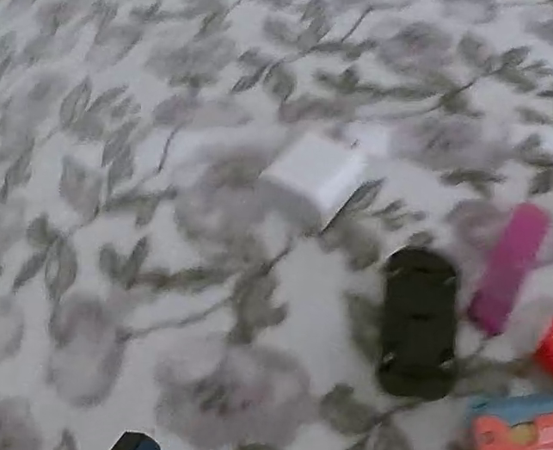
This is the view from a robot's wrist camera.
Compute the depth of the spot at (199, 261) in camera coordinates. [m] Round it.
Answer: 0.27 meters
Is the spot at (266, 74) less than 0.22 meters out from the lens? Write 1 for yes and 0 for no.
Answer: 0
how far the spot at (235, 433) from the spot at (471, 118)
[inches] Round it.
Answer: 9 inches
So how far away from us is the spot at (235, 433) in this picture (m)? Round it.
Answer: 0.22 meters
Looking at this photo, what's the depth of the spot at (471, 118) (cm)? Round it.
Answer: 30 centimeters
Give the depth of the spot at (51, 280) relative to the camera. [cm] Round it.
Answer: 28 centimeters
